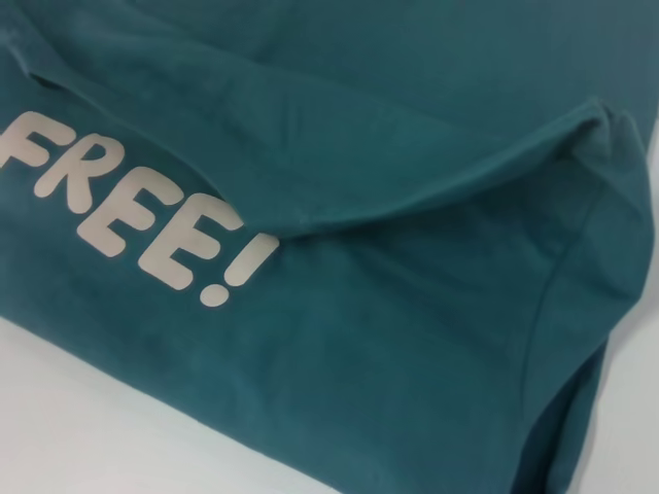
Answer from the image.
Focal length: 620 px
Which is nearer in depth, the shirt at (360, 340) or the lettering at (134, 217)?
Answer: the shirt
